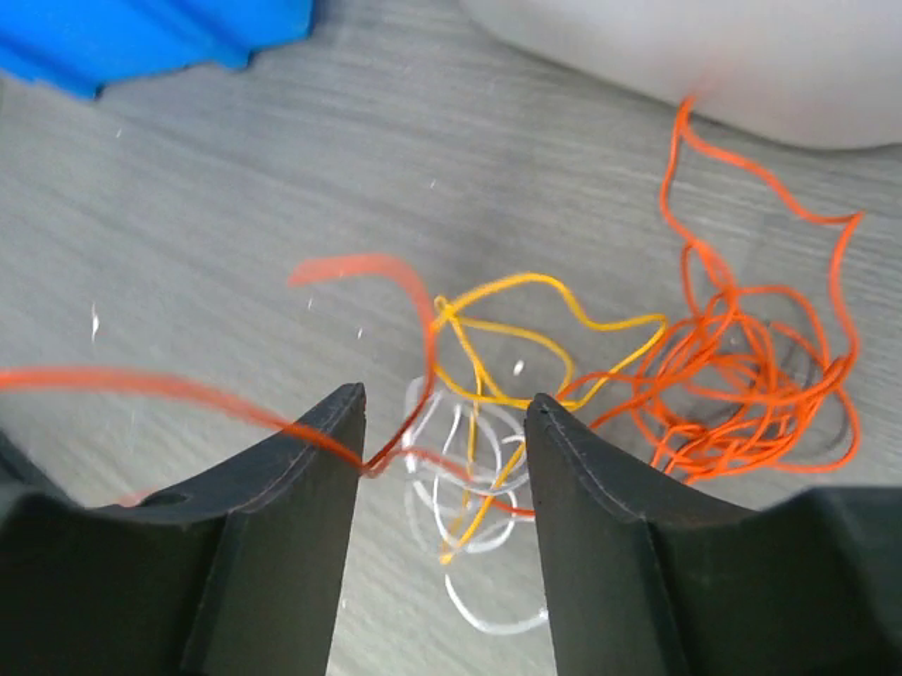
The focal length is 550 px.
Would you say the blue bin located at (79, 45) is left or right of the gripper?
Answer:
left
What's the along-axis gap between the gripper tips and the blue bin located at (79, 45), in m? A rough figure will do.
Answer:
about 0.25 m
